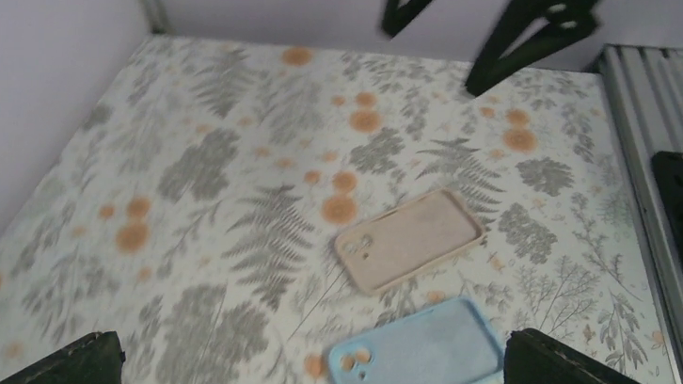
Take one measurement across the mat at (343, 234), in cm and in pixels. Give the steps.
Actual span ≈ 71.3 cm
Edge pixels: (5, 234), (640, 234)
Span in pixels = 640 - 5 = 635 px
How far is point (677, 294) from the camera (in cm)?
38.6
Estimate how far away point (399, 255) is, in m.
0.433
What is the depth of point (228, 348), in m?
0.389
